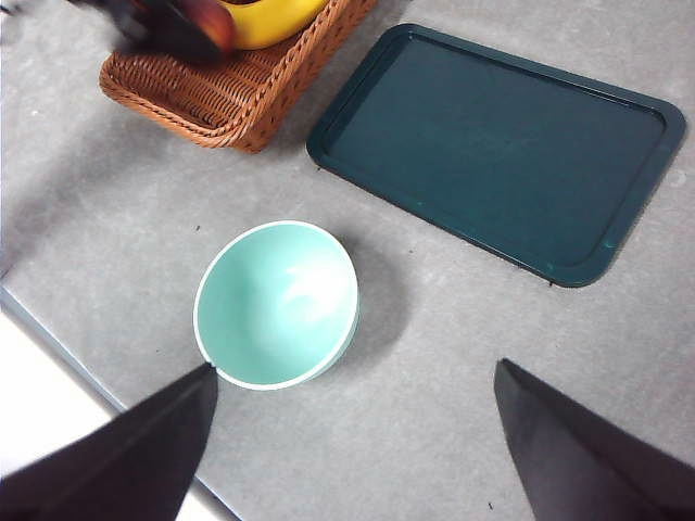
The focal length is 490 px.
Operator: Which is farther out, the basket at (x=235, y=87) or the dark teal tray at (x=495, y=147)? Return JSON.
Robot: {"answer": "basket"}
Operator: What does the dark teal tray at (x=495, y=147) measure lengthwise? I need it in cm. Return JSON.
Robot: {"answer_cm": 27.1}
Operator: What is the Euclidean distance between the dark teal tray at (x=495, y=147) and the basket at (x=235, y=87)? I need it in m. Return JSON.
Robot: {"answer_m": 0.264}
